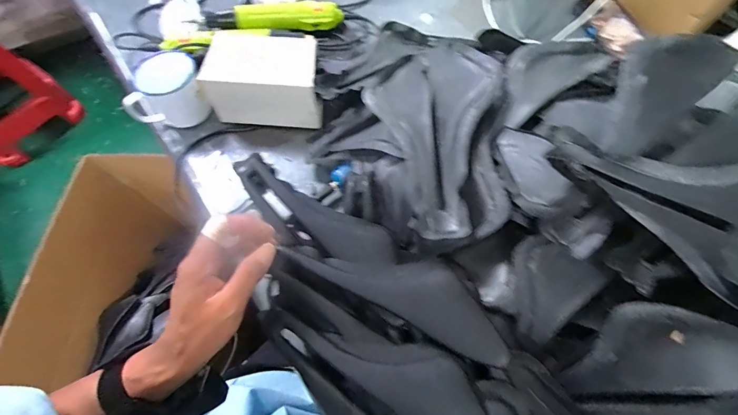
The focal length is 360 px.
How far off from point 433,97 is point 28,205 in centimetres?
187.7

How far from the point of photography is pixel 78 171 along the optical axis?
2.853ft

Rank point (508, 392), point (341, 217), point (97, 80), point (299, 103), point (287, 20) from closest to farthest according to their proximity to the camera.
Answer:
1. point (508, 392)
2. point (341, 217)
3. point (299, 103)
4. point (287, 20)
5. point (97, 80)

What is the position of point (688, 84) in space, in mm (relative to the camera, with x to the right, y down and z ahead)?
(287, -111, 319)

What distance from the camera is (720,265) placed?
9.81 inches

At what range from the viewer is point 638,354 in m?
0.28

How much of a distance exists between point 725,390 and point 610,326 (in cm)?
7.7

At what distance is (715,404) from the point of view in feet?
0.88

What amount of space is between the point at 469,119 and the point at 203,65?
37.8 centimetres

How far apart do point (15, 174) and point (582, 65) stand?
6.832 feet

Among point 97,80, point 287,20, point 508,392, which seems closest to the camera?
point 508,392

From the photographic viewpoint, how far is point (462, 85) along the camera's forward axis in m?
0.40

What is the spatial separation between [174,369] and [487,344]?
0.26 metres

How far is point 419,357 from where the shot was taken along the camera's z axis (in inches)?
12.40

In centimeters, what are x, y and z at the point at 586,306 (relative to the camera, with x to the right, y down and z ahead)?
(20.7, 9.5, 33.9)

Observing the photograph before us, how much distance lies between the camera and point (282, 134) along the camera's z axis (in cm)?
56.3

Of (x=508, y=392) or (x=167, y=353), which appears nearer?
(x=167, y=353)

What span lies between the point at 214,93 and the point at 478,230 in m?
0.42

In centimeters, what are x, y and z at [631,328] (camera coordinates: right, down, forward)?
(20.4, 9.4, 27.5)

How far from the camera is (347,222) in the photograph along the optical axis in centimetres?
38.2

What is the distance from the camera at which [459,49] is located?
1.390 ft

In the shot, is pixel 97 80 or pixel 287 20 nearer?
pixel 287 20

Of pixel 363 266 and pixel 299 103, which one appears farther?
pixel 299 103
